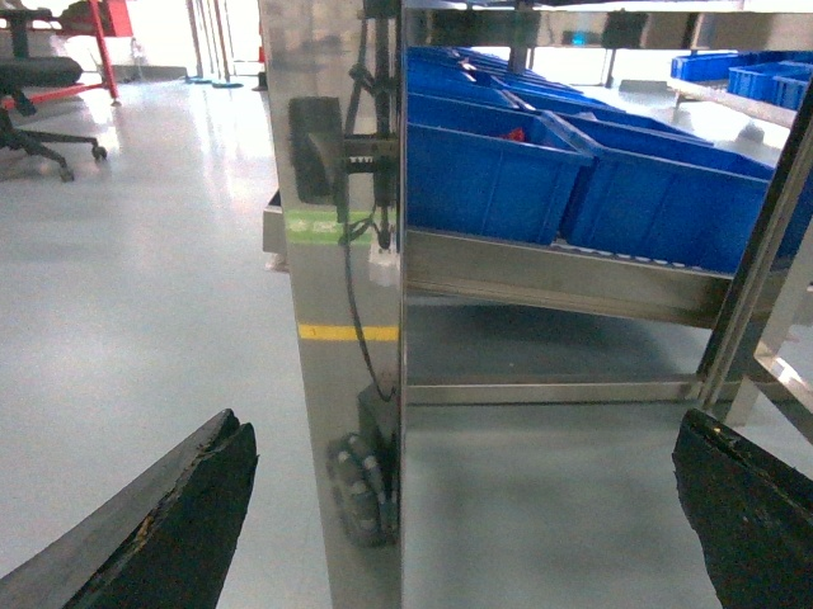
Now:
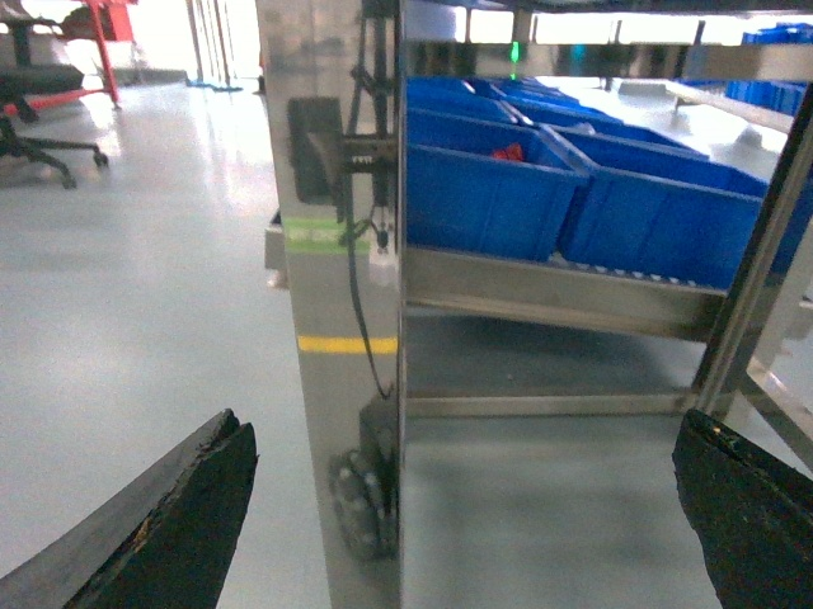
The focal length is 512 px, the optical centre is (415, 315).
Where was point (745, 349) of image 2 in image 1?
[751, 334]
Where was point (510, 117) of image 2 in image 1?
[511, 104]
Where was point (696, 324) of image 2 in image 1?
[702, 309]
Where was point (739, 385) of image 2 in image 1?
[746, 371]
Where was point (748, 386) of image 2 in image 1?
[756, 371]
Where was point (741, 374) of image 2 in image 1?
[747, 361]
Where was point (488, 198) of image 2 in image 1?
[490, 180]
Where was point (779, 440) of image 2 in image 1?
[789, 427]
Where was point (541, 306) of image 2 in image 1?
[544, 291]
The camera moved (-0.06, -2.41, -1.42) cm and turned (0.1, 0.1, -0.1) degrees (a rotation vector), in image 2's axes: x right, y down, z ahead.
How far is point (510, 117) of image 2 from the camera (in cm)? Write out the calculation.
Match in image 1: (511, 104)
Lens distortion: small
Corrected for the turn = (511, 104) rotated by (-0.1, -0.1, 0.1) degrees = (510, 105)
Parallax in y = 105 - 117 = -12 px
Pixels from centre = 105 - 315 = -210 px
Depth = (focal length × move down - pixels from centre × move ahead) / parallax = (512 × (-2.41) - (-210) × (-1.42)) / (-12) = (-1233.92 - 298.2) / (-12) = -1532.12 / (-12) = 127.7 cm
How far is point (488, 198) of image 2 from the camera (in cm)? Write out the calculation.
Match in image 1: (490, 180)
Lens distortion: small
Corrected for the turn = (490, 180) rotated by (-0.1, -0.1, 0.1) degrees = (489, 181)
Parallax in y = 181 - 198 = -17 px
Pixels from centre = 181 - 315 = -134 px
Depth = (focal length × move down - pixels from centre × move ahead) / parallax = (512 × (-2.41) - (-134) × (-1.42)) / (-17) = (-1233.92 - 190.28) / (-17) = -1424.2 / (-17) = 83.8 cm
